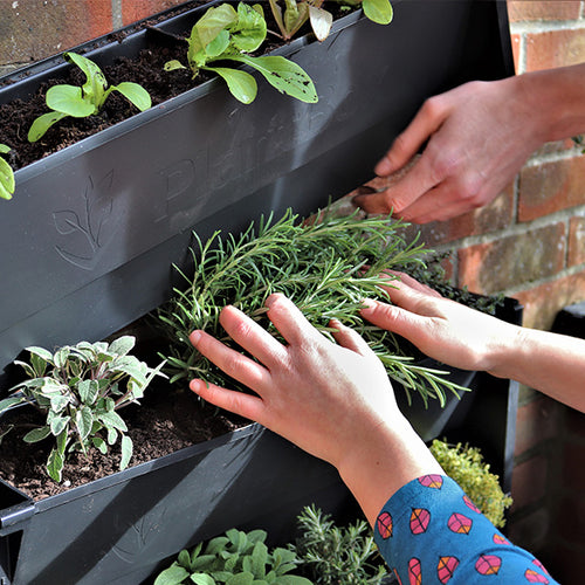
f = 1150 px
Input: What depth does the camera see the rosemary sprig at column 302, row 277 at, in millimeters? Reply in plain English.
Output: From the lens, the rosemary sprig at column 302, row 277 is about 1084 mm away.
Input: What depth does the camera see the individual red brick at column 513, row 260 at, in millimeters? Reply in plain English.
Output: From the lens, the individual red brick at column 513, row 260 is about 1631 mm away.
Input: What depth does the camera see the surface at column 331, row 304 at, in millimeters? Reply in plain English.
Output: From the lens, the surface at column 331, row 304 is about 1087 mm away.
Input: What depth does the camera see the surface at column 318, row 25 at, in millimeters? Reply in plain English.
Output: From the lens, the surface at column 318, row 25 is about 1028 mm away.
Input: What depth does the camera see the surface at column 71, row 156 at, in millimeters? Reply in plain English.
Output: From the lens, the surface at column 71, row 156 is about 911 mm away.
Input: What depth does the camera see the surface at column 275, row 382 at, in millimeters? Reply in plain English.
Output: From the lens, the surface at column 275, row 382 is about 1005 mm away.
